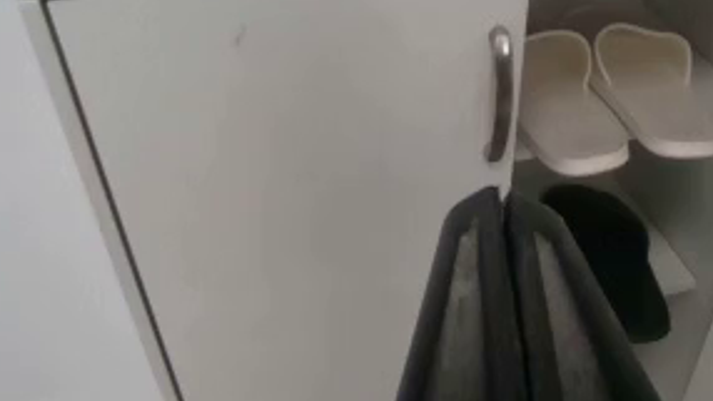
distance between the door handle located at (499, 88) and the cream slippers located at (631, 88) - 8.3 inches
distance between pixel (33, 270) and pixel (260, 78) - 19.0 inches
distance between pixel (213, 108) and pixel (696, 280) - 20.8 inches
